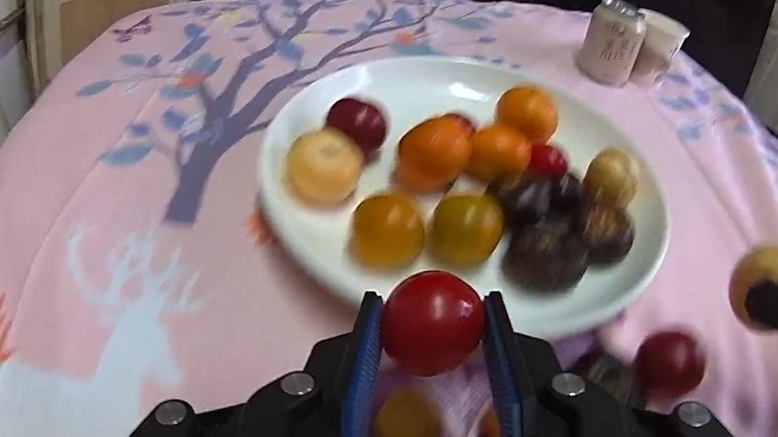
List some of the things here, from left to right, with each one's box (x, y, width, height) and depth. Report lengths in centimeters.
white plate: [259, 58, 410, 281], 32.9 cm
red cherry tomato: [326, 97, 61, 62], 25.2 cm
red cherry tomato: [380, 270, 104, 106], 10.8 cm
orange fruit: [398, 117, 73, 69], 23.6 cm
orange fruit: [467, 123, 64, 60], 25.4 cm
orange fruit: [495, 85, 63, 58], 28.6 cm
red cherry tomato: [528, 143, 41, 35], 26.2 cm
white cup: [630, 9, 60, 75], 40.9 cm
red cherry tomato: [633, 330, 73, 69], 16.6 cm

